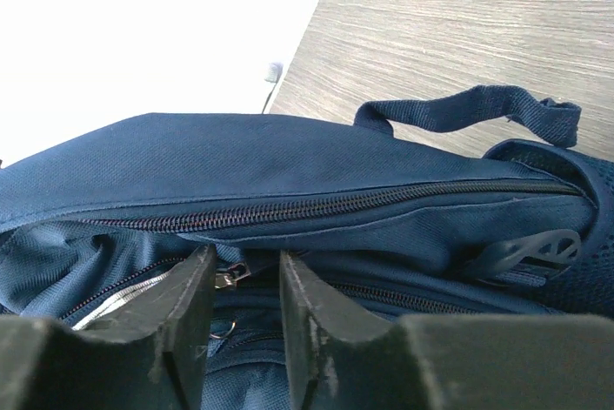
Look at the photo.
In this image, how far are the gripper's fingertips from the bag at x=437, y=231 (m)? Answer in a sentence.
Answer:
The bag is located 0.075 meters from the end effector's fingertips.
